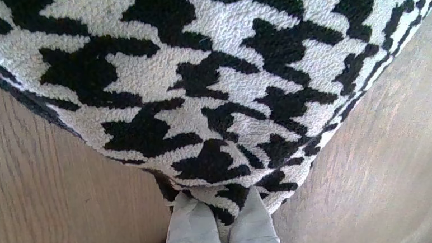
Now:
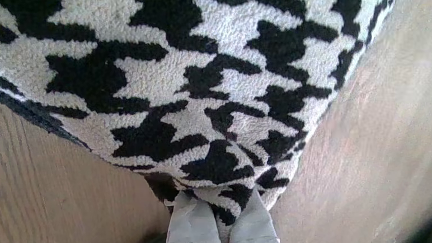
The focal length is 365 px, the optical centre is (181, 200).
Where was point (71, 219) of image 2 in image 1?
[93, 219]
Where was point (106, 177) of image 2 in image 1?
[127, 178]
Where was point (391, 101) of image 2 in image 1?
[421, 113]
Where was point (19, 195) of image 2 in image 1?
[44, 193]
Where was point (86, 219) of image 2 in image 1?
[107, 220]
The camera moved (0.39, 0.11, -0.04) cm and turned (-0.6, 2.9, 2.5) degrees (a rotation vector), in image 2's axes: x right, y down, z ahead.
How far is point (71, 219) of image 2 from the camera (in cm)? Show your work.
Match in image 1: (93, 219)
Lens distortion: small
Without the rotation = (93, 219) rotated by (0.6, -2.9, -2.5) degrees = (74, 220)
Parallax in x = 74 - 71 = 3 px, too small to triangulate
Depth by eye ≈ 43.7 cm
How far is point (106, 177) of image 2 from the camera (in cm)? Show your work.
Match in image 1: (127, 178)
Lens distortion: small
Without the rotation = (127, 178) rotated by (0.6, -2.9, -2.5) degrees = (107, 177)
Parallax in x = 107 - 106 = 1 px, too small to triangulate
Depth by eye ≈ 43.8 cm
